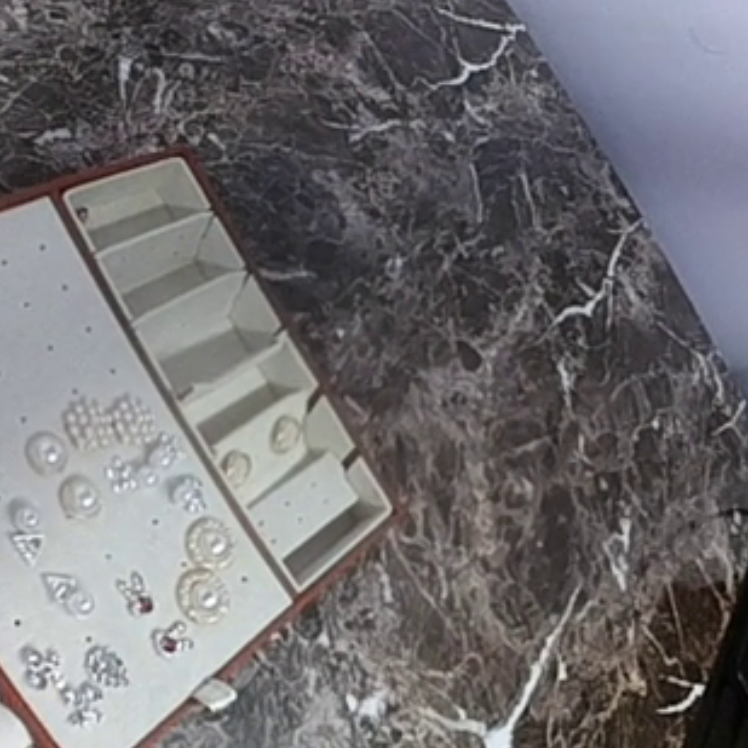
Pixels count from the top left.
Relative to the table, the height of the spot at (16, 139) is 0 mm.
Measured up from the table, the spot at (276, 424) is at 22 mm.
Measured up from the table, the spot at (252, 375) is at 22 mm.
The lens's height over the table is 232 mm.
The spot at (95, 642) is 23 mm above the table.
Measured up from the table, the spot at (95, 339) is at 23 mm.
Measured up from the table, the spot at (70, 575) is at 23 mm.
